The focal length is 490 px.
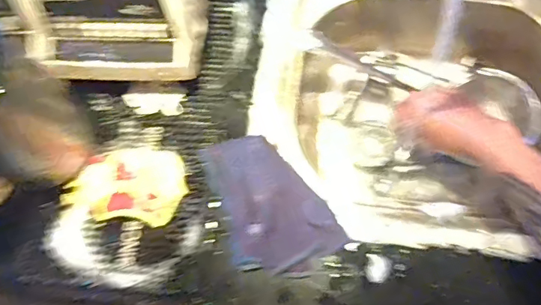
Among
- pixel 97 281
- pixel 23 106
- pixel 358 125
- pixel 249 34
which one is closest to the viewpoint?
pixel 23 106

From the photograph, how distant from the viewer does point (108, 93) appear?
23.86 inches

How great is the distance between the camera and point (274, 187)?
0.532 metres

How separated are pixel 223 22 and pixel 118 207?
0.249 meters

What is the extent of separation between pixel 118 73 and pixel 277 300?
31.0cm

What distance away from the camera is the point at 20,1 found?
542 mm

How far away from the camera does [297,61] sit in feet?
1.954

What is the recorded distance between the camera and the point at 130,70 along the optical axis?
57.7 centimetres

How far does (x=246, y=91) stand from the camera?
0.591 metres

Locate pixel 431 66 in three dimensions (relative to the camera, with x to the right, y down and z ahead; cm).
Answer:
(23.3, -12.4, 68.4)

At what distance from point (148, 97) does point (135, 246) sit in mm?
172

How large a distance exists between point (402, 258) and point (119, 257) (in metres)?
0.300

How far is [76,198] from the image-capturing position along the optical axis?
0.574 m

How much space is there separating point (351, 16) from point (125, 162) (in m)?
0.363

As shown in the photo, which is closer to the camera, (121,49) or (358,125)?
(121,49)

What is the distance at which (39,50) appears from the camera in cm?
56.4

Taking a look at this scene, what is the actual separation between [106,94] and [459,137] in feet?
1.337

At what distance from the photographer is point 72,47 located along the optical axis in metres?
0.564

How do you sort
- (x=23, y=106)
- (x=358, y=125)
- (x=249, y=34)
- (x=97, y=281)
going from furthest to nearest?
(x=358, y=125) → (x=249, y=34) → (x=97, y=281) → (x=23, y=106)

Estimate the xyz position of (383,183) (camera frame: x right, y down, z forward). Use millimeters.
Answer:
(153, 43, 648)

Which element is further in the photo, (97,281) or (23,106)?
(97,281)

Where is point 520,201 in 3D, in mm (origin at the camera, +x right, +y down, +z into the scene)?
(240, 48, 445)
